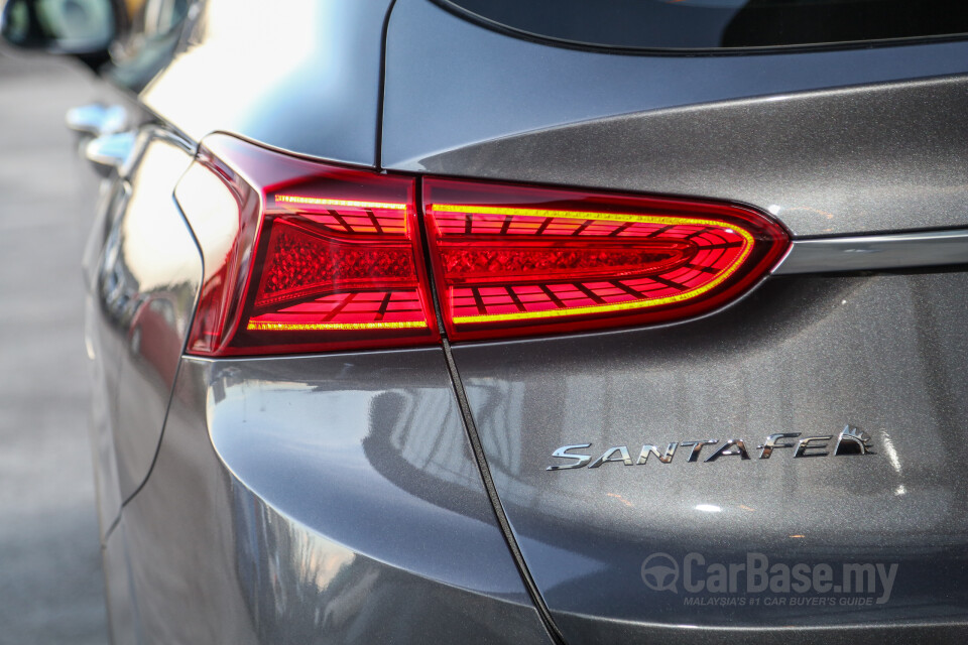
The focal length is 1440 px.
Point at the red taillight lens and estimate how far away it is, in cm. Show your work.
Location: (478, 256)
Opposite edges: (201, 246), (775, 261)
Span in pixels = sqrt((775 - 201)^2 + (261 - 246)^2) = 574 px
Real span: about 52.0 cm
Depth = focal length * real span / span in pixels = 1440 * 52.0 / 574 = 130.5 cm
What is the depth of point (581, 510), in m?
1.276
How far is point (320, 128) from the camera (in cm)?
132.9
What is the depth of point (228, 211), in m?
1.362
